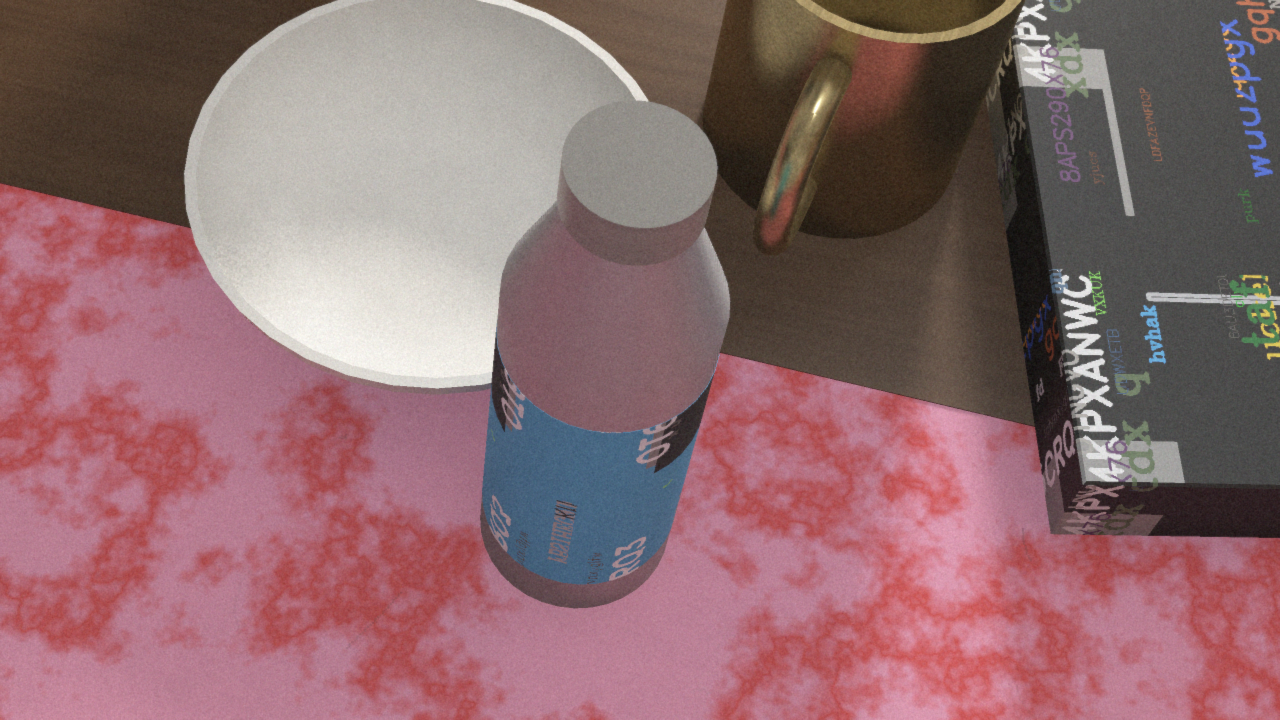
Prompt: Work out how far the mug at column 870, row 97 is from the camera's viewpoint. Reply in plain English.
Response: Maybe 20.4in.

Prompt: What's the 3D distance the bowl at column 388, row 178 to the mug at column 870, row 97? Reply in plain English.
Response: I'd say 5.4in.

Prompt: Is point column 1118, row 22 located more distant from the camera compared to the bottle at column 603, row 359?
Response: yes

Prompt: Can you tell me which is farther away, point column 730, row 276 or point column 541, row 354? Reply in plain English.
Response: It's point column 730, row 276.

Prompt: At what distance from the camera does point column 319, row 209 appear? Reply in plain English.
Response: It's roughly 21.8in from the lens.

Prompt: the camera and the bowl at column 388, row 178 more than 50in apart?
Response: no

